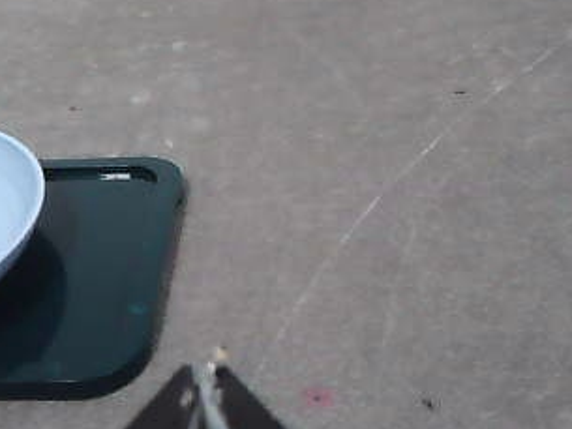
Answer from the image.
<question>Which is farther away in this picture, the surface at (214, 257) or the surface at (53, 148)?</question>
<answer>The surface at (53, 148)</answer>
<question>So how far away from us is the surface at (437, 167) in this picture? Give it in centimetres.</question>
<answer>42.1 centimetres</answer>
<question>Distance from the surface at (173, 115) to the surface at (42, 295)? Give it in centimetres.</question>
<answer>17.3 centimetres</answer>
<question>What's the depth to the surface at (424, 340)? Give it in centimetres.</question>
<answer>31.7 centimetres</answer>
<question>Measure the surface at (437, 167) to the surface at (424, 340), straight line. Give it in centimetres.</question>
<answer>12.7 centimetres</answer>
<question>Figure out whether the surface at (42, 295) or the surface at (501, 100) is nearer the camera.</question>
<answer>The surface at (42, 295)</answer>
